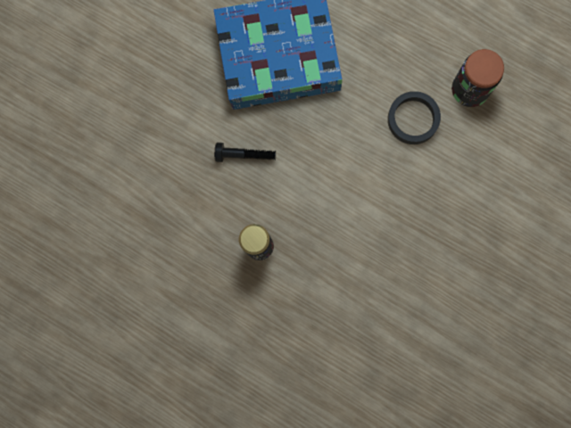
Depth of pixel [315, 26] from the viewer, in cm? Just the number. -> 134
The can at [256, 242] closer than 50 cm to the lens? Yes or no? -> No.
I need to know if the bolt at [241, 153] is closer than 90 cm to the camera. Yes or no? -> No.
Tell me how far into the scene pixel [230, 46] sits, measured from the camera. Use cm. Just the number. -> 134
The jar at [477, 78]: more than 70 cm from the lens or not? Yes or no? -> Yes.
